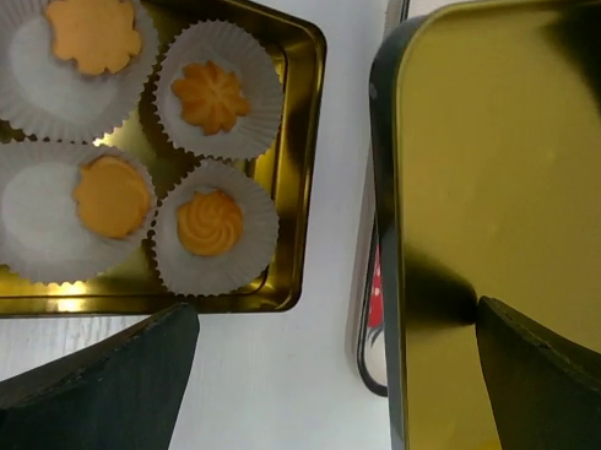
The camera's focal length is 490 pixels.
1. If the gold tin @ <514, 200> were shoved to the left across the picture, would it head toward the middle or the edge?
the middle
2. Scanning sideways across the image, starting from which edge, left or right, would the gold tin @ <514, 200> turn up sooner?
right
